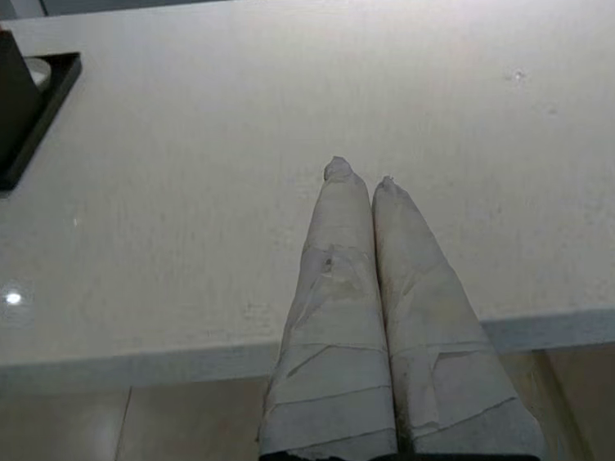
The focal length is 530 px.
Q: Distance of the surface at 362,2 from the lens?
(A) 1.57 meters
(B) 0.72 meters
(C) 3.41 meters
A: (B)
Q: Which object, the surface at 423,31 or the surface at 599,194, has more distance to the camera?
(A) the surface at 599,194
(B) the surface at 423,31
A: (B)
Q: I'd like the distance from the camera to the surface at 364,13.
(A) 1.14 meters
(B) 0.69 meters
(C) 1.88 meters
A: (B)
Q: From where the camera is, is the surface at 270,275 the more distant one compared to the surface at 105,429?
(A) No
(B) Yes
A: (A)
